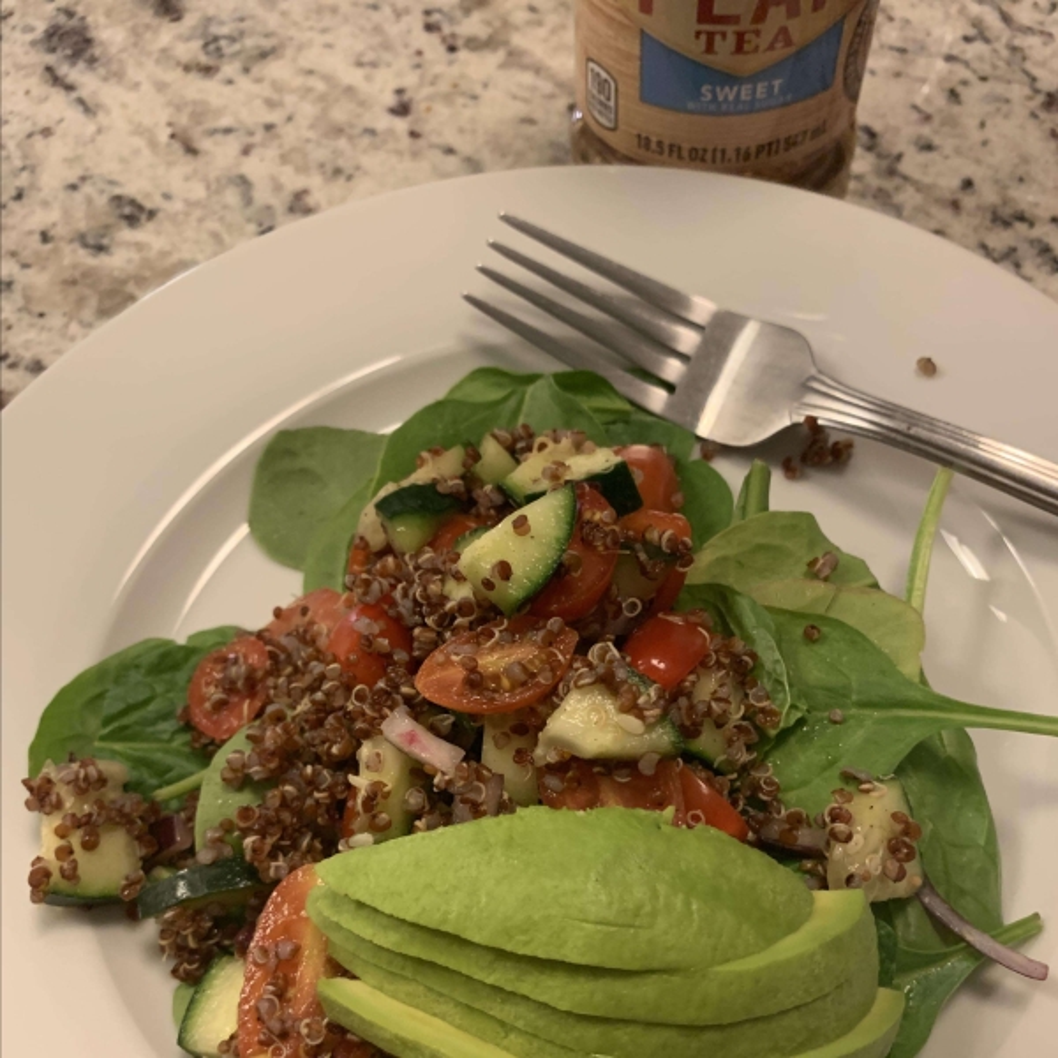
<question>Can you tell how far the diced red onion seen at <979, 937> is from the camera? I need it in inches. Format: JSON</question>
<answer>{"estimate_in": 10.7}</answer>
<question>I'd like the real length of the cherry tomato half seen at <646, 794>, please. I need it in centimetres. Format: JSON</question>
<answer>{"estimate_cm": 3.7}</answer>
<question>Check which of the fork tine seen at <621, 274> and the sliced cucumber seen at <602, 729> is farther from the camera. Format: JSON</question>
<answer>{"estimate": "fork tine"}</answer>
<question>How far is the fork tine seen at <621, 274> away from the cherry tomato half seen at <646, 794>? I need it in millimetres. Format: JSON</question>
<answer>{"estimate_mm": 122}</answer>
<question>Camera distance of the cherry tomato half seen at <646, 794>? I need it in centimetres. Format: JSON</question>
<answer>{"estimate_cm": 27.4}</answer>
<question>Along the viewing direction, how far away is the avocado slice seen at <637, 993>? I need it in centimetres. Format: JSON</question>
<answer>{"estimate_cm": 24.3}</answer>
